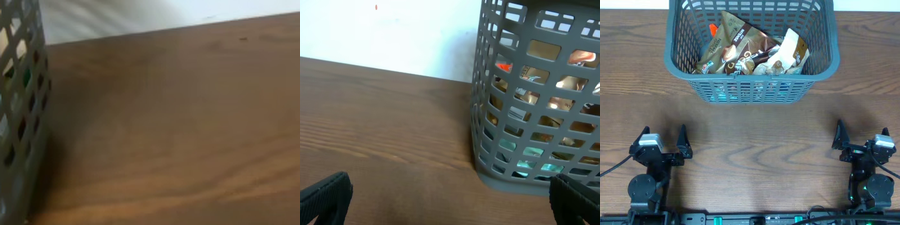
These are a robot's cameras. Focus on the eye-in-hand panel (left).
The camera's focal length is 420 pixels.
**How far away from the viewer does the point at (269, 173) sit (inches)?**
roughly 13.6 inches

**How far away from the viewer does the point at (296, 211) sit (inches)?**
roughly 12.1 inches

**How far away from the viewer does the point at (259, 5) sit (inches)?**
roughly 24.2 inches

